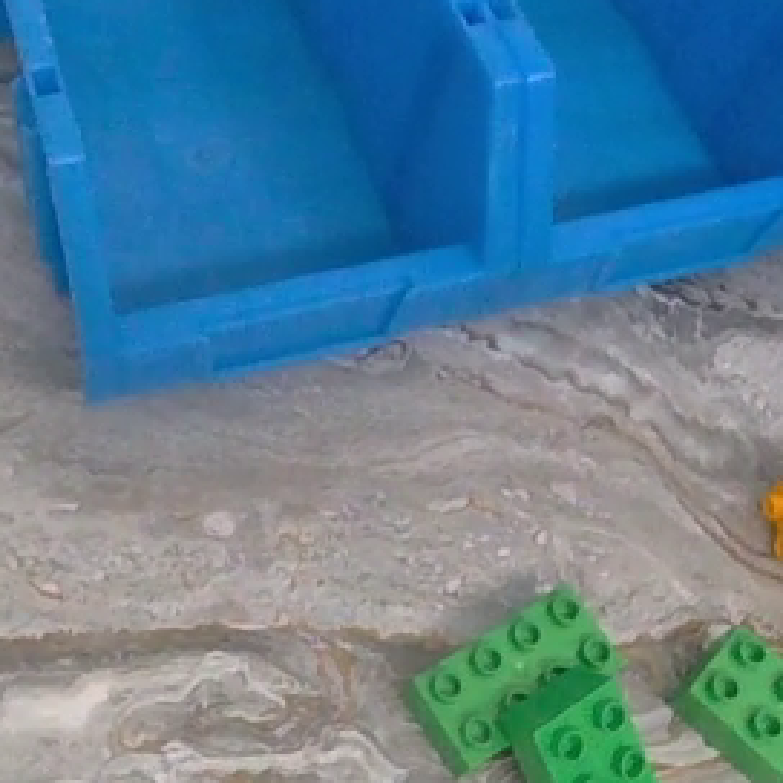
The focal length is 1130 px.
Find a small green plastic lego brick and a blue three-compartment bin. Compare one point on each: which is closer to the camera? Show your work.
Small green plastic lego brick: pixel (459, 698), depth ≈ 34.7 cm
Blue three-compartment bin: pixel (418, 18), depth ≈ 39.9 cm
Depths: 34.7 < 39.9
Closer: small green plastic lego brick
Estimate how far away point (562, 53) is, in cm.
52.0
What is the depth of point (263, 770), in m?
0.353
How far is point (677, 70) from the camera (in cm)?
50.6
